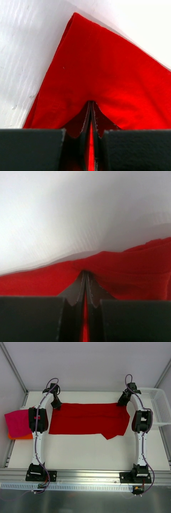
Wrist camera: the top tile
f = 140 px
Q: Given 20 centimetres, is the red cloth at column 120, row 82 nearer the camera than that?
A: yes
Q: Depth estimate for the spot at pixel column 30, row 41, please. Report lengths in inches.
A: Maybe 4.7 inches.
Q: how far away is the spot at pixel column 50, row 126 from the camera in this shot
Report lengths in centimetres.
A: The spot at pixel column 50, row 126 sits about 15.5 centimetres away.
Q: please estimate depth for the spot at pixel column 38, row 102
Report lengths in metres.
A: Approximately 0.144 metres.
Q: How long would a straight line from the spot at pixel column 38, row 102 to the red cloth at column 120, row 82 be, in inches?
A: Around 3.3 inches, point to point.
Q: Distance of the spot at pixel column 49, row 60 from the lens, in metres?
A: 0.127 metres from the camera.
